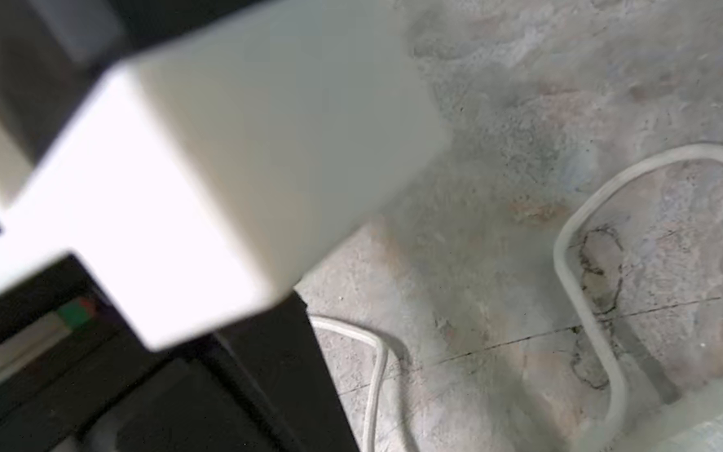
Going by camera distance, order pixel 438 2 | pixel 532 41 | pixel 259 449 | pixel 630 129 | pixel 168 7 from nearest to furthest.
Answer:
pixel 168 7 → pixel 259 449 → pixel 630 129 → pixel 532 41 → pixel 438 2

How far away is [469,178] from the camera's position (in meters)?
0.253

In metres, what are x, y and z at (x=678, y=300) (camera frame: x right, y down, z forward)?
(0.111, 0.024, 0.180)

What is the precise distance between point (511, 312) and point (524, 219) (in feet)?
0.125

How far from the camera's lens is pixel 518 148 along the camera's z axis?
24.3 centimetres

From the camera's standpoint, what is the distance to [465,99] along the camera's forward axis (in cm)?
27.4

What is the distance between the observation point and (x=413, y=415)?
21.8 cm

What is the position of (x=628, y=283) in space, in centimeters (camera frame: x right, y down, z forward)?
(9.8, 2.0, 19.2)

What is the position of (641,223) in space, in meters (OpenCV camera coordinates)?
(0.106, -0.001, 0.198)

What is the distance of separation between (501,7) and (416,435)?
200 mm

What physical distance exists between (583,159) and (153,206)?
201 millimetres

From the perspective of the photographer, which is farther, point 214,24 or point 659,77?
point 659,77

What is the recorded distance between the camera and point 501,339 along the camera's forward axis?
0.211m

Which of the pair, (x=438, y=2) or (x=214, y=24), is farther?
(x=438, y=2)

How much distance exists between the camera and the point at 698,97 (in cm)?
20.6

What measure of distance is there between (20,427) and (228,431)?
3.5 cm

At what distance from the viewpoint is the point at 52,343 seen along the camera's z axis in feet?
0.342

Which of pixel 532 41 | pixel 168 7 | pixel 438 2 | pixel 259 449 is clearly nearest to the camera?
pixel 168 7

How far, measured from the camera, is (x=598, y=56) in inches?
9.43

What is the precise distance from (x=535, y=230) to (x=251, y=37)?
0.184m

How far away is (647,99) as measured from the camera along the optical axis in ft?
0.716

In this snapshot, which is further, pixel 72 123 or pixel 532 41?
pixel 532 41

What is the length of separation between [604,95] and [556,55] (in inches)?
1.34
